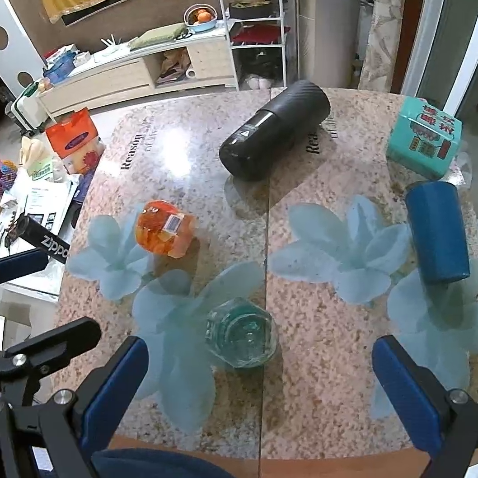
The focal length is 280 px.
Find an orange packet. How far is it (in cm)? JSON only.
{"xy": [165, 235], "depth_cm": 30.4}
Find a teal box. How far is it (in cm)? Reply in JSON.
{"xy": [424, 138], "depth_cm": 29.4}
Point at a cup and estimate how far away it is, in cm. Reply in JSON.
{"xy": [241, 331], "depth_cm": 31.0}
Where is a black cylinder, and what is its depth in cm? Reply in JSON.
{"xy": [275, 133], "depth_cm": 33.6}
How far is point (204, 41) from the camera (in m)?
1.246
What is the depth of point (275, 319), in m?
0.312
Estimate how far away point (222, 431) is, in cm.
26.9
